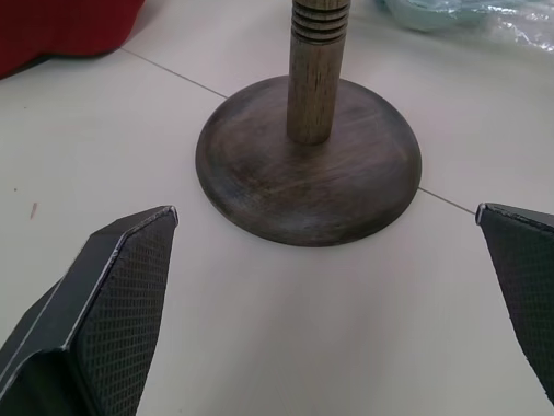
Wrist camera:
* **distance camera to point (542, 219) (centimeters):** 8.2
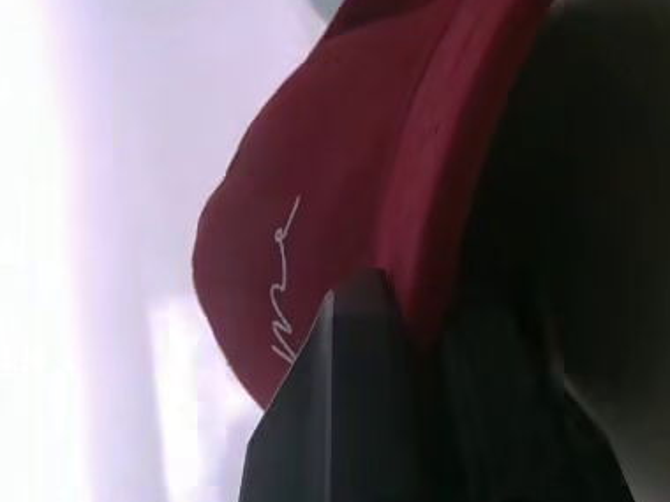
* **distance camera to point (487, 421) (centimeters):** 6.5
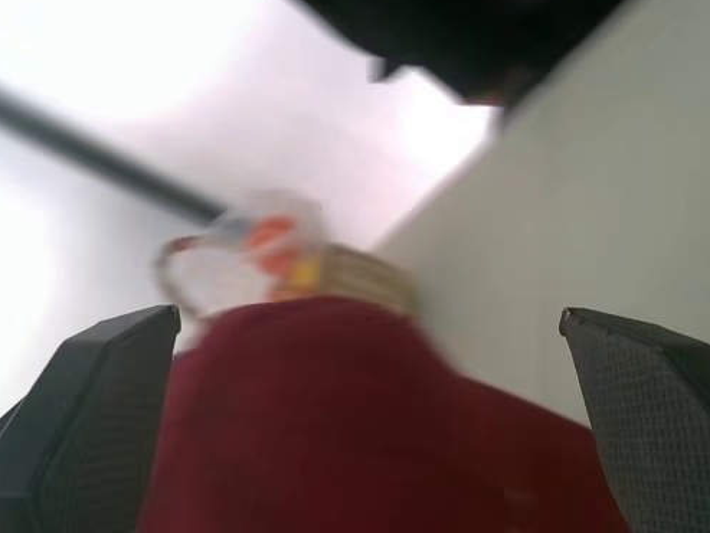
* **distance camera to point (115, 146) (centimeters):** 86.2
